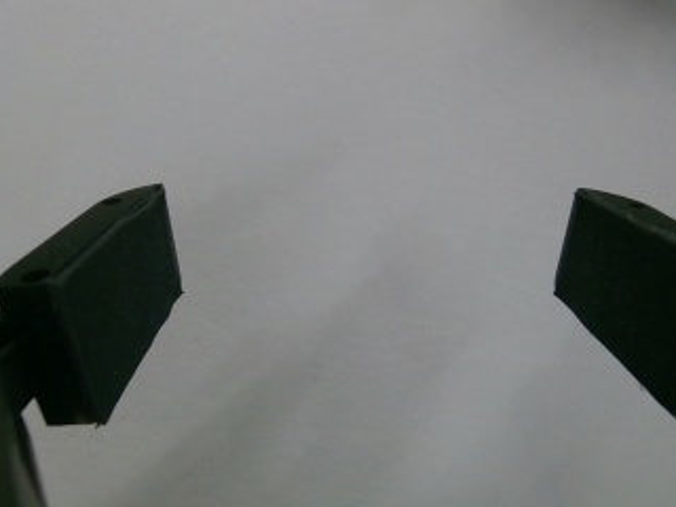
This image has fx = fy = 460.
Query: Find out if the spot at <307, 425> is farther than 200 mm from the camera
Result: No
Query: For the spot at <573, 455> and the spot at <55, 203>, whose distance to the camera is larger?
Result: The spot at <55, 203>
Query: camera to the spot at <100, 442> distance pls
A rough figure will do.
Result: 136 mm
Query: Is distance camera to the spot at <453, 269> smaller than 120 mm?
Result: No
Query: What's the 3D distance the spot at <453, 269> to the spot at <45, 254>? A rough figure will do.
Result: 141 mm
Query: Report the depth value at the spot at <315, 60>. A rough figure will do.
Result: 236 mm
